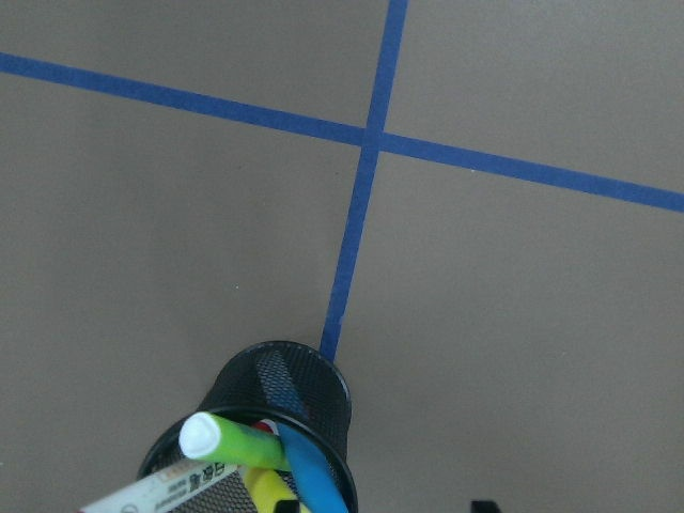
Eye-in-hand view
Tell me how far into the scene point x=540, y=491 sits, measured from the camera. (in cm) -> 29.3 cm
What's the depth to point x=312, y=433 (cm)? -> 20.4 cm
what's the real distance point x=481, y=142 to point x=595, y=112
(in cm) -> 6.3 cm
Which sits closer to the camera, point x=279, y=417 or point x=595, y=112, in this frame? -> point x=279, y=417
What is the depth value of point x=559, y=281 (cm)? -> 27.7 cm
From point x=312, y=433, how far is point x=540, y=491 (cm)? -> 17.2 cm
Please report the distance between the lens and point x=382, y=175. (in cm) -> 27.3 cm
